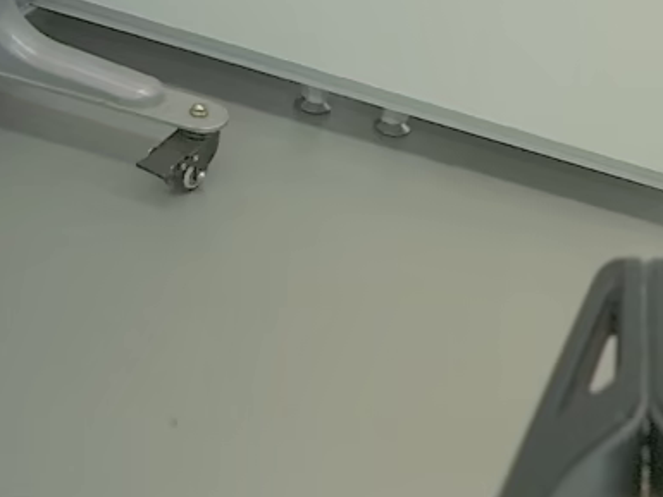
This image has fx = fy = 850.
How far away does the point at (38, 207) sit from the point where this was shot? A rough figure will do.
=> Roughly 83 cm from the viewpoint.
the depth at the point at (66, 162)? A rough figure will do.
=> It's 88 cm away.
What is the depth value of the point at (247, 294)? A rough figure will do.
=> It's 77 cm away.
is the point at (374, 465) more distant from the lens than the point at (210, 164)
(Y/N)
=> N
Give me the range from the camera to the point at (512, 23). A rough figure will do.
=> Roughly 81 cm from the viewpoint.
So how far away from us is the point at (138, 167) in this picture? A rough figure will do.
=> Somewhere near 88 cm.
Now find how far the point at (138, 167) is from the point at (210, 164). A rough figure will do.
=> Roughly 6 cm.
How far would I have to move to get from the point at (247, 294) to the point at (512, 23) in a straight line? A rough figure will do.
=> 35 cm or so.
